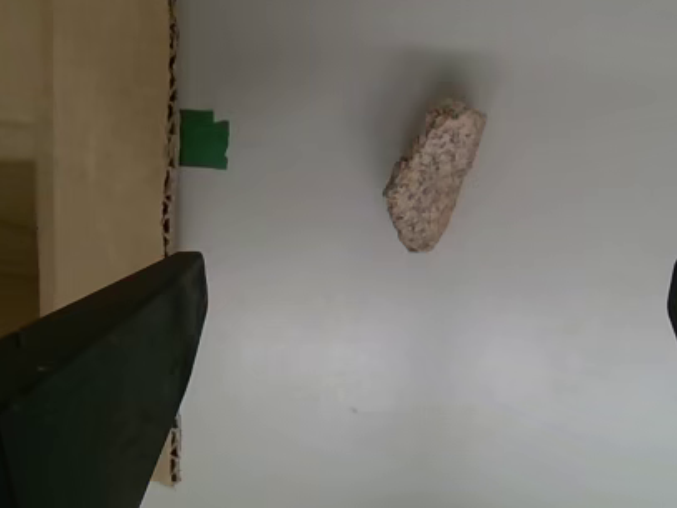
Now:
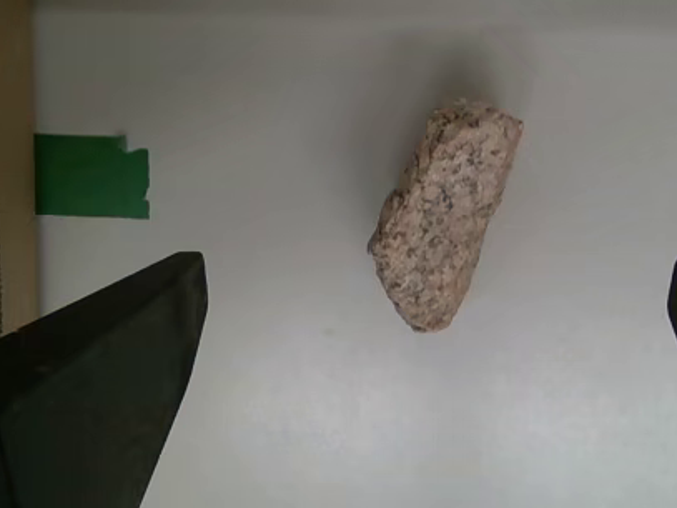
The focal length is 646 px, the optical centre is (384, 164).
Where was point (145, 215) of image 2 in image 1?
[224, 167]
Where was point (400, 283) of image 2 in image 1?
[402, 217]
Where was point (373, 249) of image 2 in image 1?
[387, 193]
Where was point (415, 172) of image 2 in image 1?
[416, 146]
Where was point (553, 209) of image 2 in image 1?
[513, 178]
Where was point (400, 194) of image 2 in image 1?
[405, 159]
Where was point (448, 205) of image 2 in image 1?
[436, 168]
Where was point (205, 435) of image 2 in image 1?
[264, 325]
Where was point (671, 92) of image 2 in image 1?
[596, 103]
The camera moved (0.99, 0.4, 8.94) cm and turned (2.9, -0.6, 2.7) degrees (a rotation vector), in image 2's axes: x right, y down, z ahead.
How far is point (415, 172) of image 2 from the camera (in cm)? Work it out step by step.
Same point in image 1: (416, 146)
Lens distortion: small
Without the rotation = (416, 146) rotated by (-2.9, 0.6, -2.7) degrees = (423, 177)
Shift in x = 423 - 415 = 8 px, too small to triangulate
Estimated depth ≈ 16.7 cm
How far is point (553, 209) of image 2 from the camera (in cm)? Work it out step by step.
Same point in image 1: (513, 178)
Lens distortion: small
Without the rotation = (513, 178) rotated by (-2.9, 0.6, -2.7) degrees = (522, 205)
Shift in x = 522 - 553 = -31 px
Pixels from centre = 522 - 384 = 138 px
Depth = (focal length × move right - pixels from centre × move ahead) / shift = (646 × 0.99 - 138 × 8.94) / (-31) = (639.54 - 1233.72) / (-31) = -594.18 / (-31) = 19.2 cm
